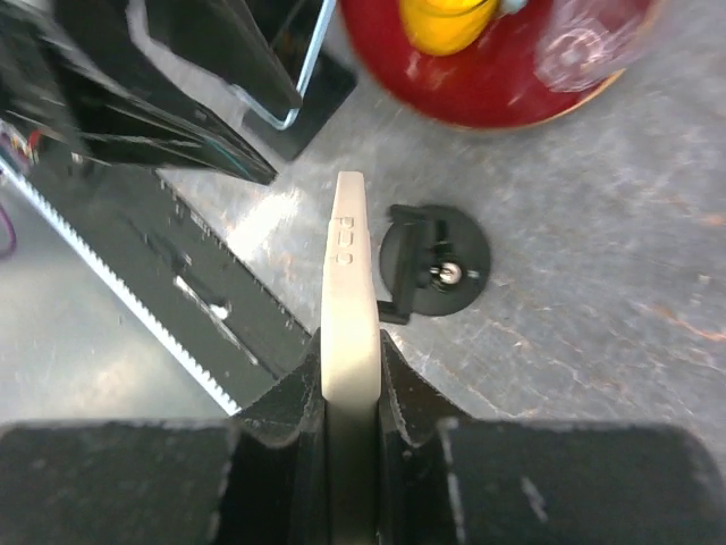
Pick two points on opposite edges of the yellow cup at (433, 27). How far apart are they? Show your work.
Actual span ~ 7.1 cm
Opposite edges: (405, 27), (483, 27)
Apparent span = 483 - 405 = 78 px
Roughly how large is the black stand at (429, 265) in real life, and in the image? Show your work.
Actual span ~ 11.0 cm
Opposite edges: (380, 263), (489, 268)
Apparent span = sqrt((489 - 380)**2 + (268 - 263)**2) = 109 px
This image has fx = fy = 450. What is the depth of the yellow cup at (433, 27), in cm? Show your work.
Distance from the camera = focal length * actual span / apparent span = 450 * 7.1 / 78 = 41.0 cm
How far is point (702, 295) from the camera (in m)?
0.43
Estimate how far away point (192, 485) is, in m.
0.03
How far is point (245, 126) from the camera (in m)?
0.47
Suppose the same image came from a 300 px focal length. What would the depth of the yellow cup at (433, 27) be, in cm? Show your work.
Distance from the camera = focal length * actual span / apparent span = 300 * 7.1 / 78 = 27.3 cm
